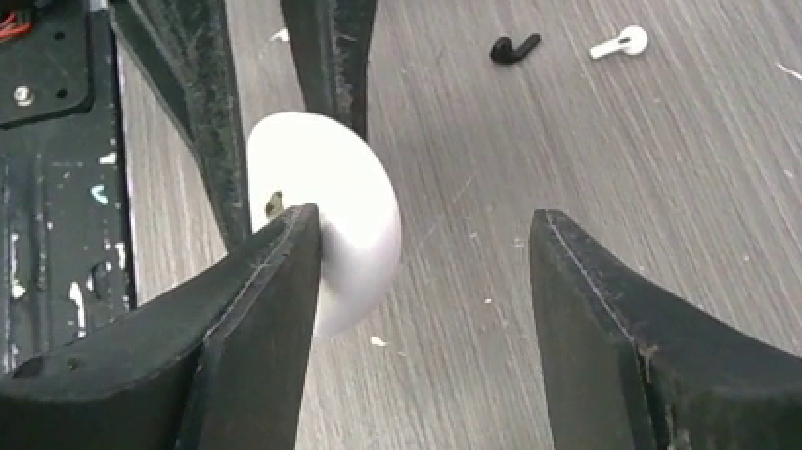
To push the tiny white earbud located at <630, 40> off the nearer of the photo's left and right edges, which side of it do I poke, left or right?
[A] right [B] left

[B] left

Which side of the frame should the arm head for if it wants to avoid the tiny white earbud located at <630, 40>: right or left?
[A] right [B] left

[B] left

